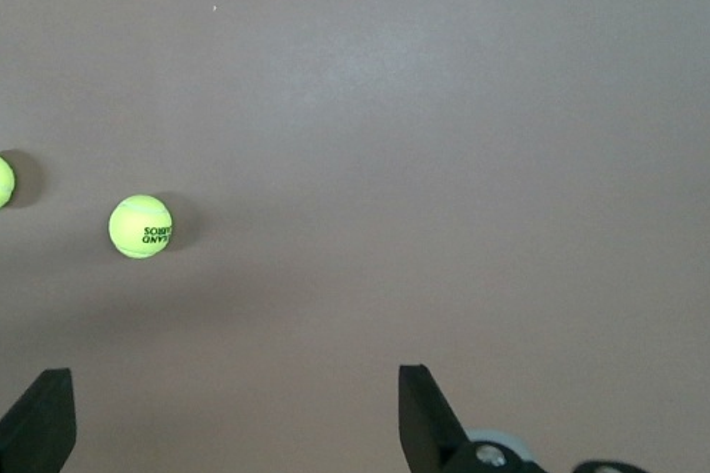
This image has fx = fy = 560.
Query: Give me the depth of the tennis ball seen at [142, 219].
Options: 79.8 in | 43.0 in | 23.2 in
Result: 23.2 in
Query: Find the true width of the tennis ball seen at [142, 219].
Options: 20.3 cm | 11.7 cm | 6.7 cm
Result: 6.7 cm
